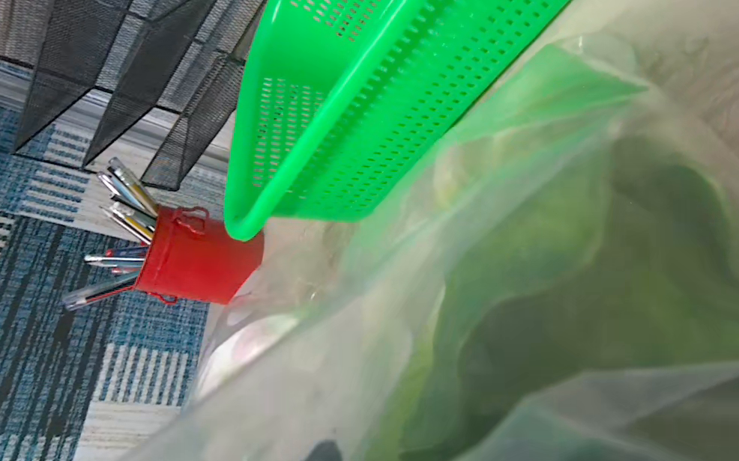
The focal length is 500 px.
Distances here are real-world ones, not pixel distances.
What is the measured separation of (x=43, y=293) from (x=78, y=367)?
0.10 m

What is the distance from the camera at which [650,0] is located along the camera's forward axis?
0.740 feet

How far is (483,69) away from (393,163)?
96 millimetres

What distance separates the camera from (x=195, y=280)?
2.054 ft

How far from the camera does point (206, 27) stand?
65.2 cm

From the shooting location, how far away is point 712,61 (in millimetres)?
190

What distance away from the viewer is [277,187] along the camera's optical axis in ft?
1.11

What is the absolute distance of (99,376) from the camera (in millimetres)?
792

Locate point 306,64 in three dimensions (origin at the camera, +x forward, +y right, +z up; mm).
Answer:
(526, -59, 159)

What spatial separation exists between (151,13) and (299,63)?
0.27 m

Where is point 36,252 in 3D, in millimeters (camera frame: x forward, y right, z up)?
(799, -437, -23)

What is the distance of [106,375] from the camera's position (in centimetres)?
79.7

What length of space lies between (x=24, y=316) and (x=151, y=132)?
0.29 m

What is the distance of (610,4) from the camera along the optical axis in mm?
249

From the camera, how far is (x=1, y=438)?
72.8cm

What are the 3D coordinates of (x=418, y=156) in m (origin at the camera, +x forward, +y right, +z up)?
(0.359, 0.037, 0.050)

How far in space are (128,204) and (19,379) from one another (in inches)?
12.96
